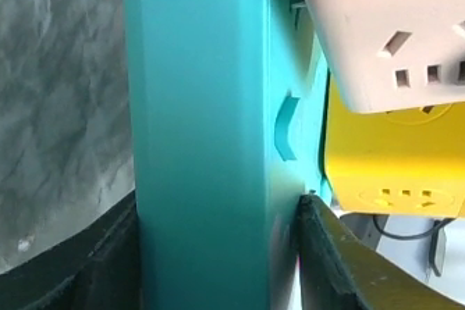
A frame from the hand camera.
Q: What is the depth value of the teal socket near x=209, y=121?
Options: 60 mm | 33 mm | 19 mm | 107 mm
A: 107 mm
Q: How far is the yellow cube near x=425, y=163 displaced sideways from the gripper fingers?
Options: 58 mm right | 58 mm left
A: 58 mm right
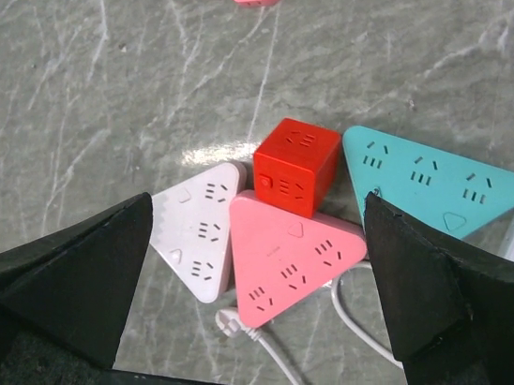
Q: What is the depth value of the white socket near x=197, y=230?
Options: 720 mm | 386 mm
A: 386 mm
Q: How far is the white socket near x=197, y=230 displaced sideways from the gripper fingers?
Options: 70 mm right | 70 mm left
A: 70 mm left
